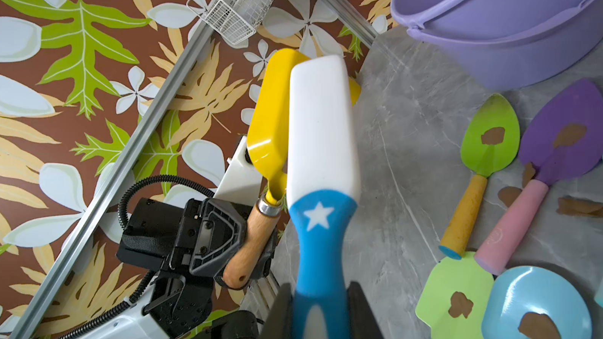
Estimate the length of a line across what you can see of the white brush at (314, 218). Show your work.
Physical size ≈ 2.4 cm
Edges: (291, 218), (349, 218)
Apparent size = 349 - 291 = 58 px
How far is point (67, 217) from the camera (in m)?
0.531
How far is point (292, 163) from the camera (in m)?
0.122
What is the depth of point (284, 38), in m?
0.719
